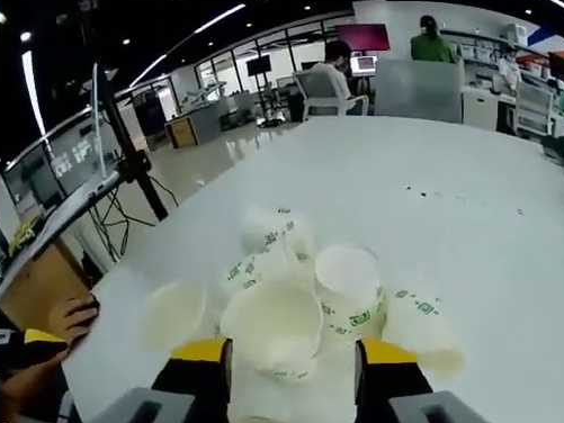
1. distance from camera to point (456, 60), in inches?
approx. 51 inches
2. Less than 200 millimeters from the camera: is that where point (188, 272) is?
no
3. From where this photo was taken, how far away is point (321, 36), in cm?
approx. 385 centimeters
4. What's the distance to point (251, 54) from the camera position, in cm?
approx. 468 centimeters
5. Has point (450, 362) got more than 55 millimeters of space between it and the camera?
yes
